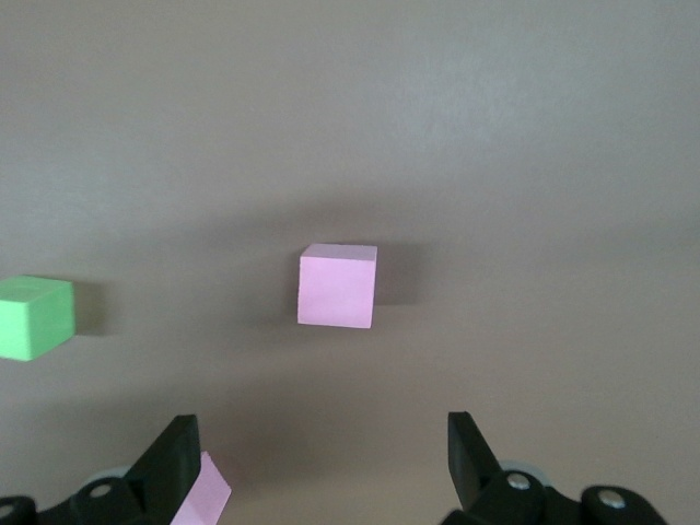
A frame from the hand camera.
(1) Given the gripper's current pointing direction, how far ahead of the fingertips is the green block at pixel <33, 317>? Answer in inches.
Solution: 9.1 inches in the pointing direction.
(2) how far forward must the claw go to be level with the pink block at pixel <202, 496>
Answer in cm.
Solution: Still 25.9 centimeters.
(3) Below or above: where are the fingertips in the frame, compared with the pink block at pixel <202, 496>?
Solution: In the frame, the fingertips are above the pink block at pixel <202, 496>.
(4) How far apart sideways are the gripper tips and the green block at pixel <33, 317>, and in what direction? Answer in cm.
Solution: Something like 28.6 centimeters left.
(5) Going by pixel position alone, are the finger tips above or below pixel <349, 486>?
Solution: The finger tips appear above pixel <349, 486> in the picture.
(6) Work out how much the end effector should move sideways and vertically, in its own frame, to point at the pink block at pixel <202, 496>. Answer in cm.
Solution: It's 14.6 centimeters left and 21.8 centimeters down in the gripper's frame.
